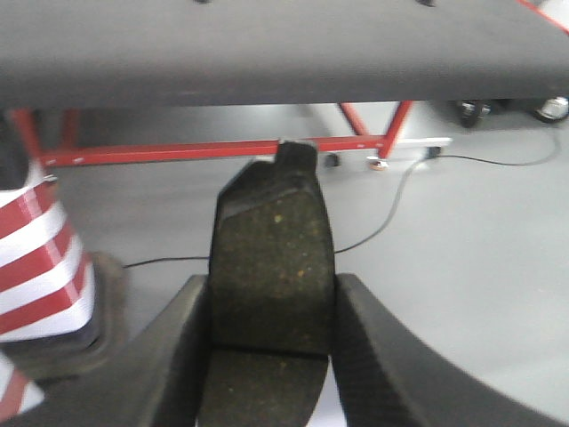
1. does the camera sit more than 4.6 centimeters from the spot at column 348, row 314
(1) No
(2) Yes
2
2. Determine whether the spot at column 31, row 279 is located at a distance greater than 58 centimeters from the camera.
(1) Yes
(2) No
1
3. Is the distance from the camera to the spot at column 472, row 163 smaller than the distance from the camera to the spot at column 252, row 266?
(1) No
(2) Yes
1
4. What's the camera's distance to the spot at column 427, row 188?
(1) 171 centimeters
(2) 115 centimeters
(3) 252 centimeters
1
